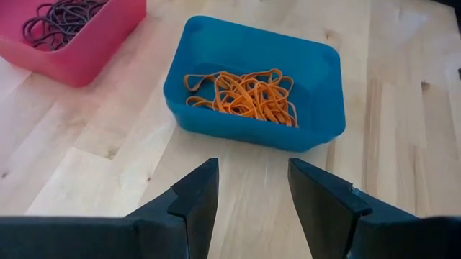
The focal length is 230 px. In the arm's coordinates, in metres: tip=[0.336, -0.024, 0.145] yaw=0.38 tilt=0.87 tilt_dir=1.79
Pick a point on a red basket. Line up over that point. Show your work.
Red basket: pixel (73, 65)
Where the gripper would land: (215, 220)
Gap right in the picture ≈ -0.163 m
Gap up in the picture ≈ 0.145 m
Picture right, in the arm's axes = (cos(yaw), sin(yaw)) = (cos(0.38), sin(0.38)) = (0.929, 0.371)
Picture up, in the arm's axes = (-sin(yaw), cos(yaw)) = (-0.371, 0.929)
Move = gap right × picture right + gap up × picture up = -0.163 × (0.929, 0.371) + 0.145 × (-0.371, 0.929) = (-0.205, 0.074) m
Target = tip + move = (0.336, -0.024) + (-0.205, 0.074) = (0.131, 0.050) m
Distance to move = √((-0.205)² + 0.074²) = 0.218 m
Lined up already (within 0.02 m)? 0.218 ≥ 0.02, so no
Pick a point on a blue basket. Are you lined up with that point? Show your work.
Blue basket: pixel (226, 46)
Where the gripper would land: (215, 220)
Gap right in the picture ≈ 0.002 m
Gap up in the picture ≈ 0.205 m
Picture right, in the arm's axes = (cos(yaw), sin(yaw)) = (cos(0.38), sin(0.38)) = (0.929, 0.371)
Picture up, in the arm's axes = (-sin(yaw), cos(yaw)) = (-0.371, 0.929)
Move = gap right × picture right + gap up × picture up = 0.002 × (0.929, 0.371) + 0.205 × (-0.371, 0.929) = (-0.074, 0.191) m
Target = tip + move = (0.336, -0.024) + (-0.074, 0.191) = (0.262, 0.167) m
Distance to move = √((-0.074)² + 0.191²) = 0.205 m
Lined up (within 0.02 m)? 0.205 ≥ 0.02, so no
